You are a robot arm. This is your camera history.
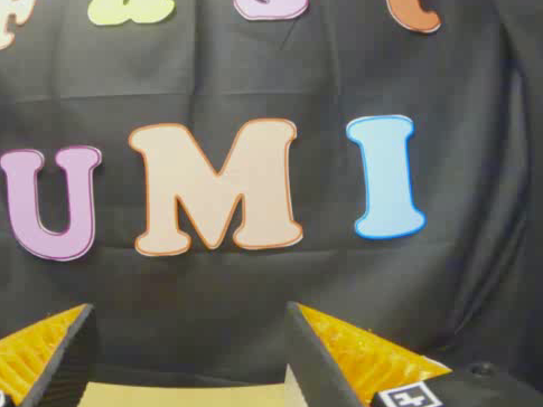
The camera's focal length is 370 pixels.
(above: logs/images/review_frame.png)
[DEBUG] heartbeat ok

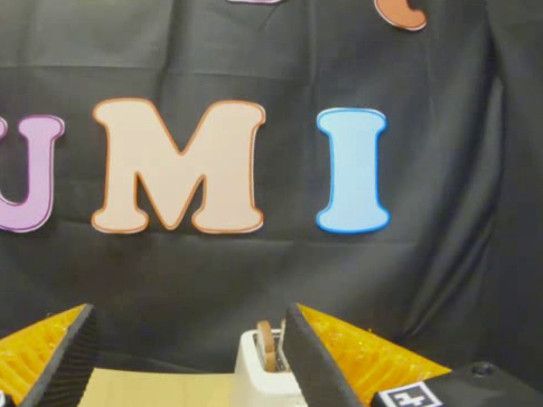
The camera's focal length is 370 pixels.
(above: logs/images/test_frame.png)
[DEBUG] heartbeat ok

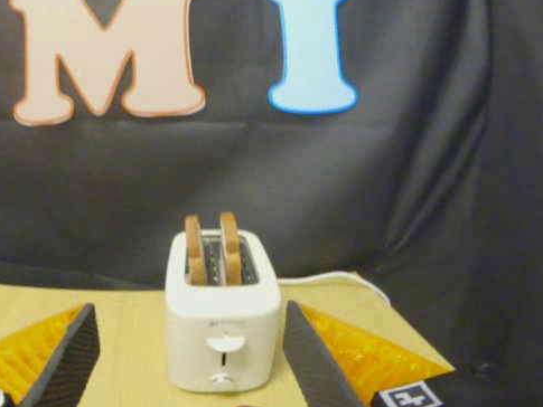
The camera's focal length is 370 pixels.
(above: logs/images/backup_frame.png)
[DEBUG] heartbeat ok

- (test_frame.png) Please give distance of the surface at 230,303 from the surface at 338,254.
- Approx. 0.285 meters.
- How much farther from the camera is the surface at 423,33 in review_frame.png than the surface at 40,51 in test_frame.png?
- 0.207 meters.
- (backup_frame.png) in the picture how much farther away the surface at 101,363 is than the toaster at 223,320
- Approx. 0.070 meters.
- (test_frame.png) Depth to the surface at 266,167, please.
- Approx. 0.812 meters.
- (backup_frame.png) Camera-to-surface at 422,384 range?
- Approx. 0.085 meters.
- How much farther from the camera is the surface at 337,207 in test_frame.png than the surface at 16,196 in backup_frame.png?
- 0.217 meters.
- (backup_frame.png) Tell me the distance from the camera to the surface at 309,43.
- Approx. 0.658 meters.
